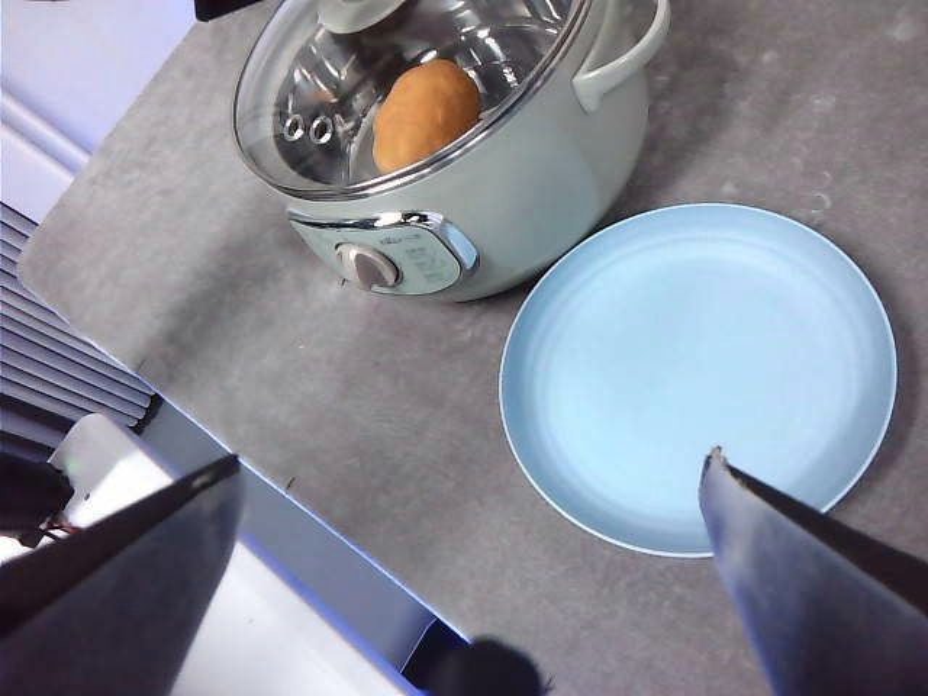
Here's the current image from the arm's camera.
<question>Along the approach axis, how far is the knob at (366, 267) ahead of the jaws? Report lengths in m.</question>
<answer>0.260</answer>
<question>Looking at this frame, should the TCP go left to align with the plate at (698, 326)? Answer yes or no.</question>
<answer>No.</answer>
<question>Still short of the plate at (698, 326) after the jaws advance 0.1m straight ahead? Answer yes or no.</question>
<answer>Yes.</answer>
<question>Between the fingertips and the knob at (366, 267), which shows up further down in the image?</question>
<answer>The fingertips.</answer>
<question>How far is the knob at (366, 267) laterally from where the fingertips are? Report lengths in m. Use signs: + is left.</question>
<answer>0.064</answer>
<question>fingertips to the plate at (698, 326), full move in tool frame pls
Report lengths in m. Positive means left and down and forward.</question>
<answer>(-0.127, 0.052, 0.235)</answer>
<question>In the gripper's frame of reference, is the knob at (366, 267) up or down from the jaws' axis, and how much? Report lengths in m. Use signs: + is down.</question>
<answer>0.024</answer>
